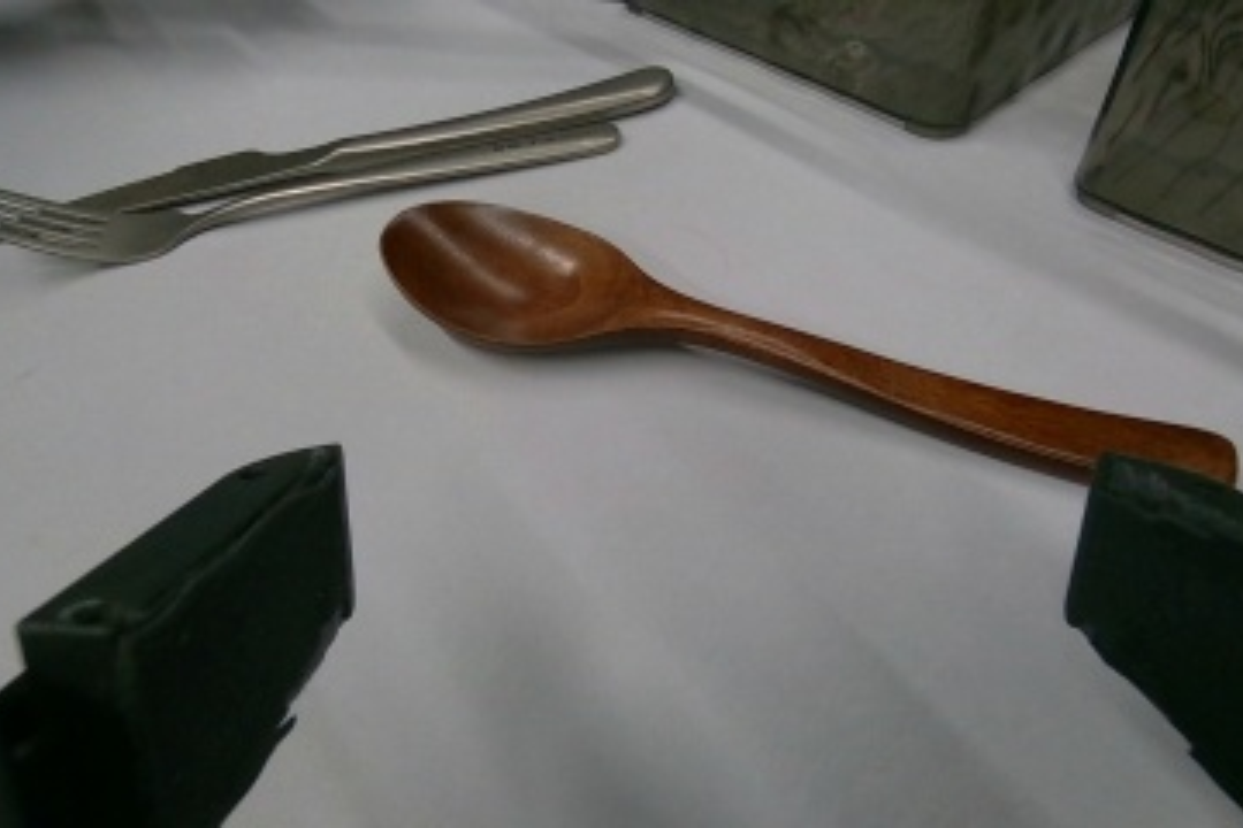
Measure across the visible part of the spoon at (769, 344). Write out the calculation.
Actual size ≈ 17.5 cm
Edge pixels: (382, 248), (1233, 460)
Size in the image = √((1233 - 382)² + (460 - 248)²) = 877 px
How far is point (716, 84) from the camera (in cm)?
23.7
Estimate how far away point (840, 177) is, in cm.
19.9
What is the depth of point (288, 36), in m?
0.30
